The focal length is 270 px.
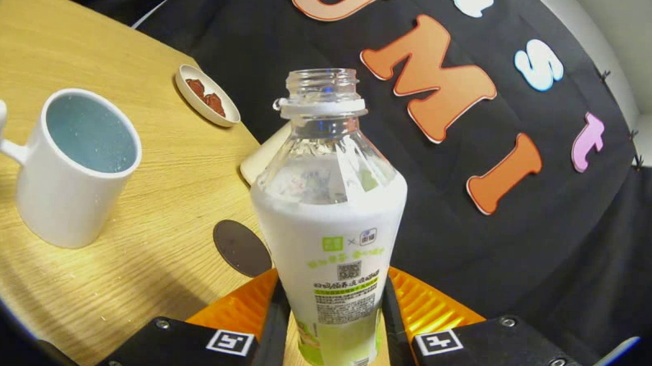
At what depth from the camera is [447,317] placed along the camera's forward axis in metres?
0.087

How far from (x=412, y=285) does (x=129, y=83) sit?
18.98 inches

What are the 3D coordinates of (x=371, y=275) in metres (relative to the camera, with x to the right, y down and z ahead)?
(0.017, 0.041, 0.097)

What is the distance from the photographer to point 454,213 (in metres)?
0.681

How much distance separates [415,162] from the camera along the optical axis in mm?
675

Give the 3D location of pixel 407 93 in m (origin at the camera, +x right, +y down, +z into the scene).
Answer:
(0.215, -0.269, 0.652)

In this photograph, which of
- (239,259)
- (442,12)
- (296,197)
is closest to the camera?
(296,197)

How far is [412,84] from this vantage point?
647 mm

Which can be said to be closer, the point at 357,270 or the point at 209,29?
the point at 357,270

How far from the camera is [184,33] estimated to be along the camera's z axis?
0.699 m

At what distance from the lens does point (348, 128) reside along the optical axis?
8.7 centimetres

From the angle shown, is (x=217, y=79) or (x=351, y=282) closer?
(x=351, y=282)

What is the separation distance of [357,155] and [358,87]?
0.650 meters

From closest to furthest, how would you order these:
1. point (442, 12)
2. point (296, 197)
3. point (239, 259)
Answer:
point (296, 197) → point (239, 259) → point (442, 12)

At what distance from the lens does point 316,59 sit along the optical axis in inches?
26.58

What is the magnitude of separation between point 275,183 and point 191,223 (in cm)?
22.4

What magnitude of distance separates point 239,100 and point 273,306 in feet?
2.388

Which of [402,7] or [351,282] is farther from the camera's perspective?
[402,7]

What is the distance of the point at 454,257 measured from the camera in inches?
27.36

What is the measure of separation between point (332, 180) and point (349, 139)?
0.058 feet

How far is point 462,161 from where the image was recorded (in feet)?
2.178

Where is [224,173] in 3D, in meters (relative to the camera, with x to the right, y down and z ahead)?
(-0.153, -0.014, 0.386)

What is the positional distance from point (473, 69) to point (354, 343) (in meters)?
0.806
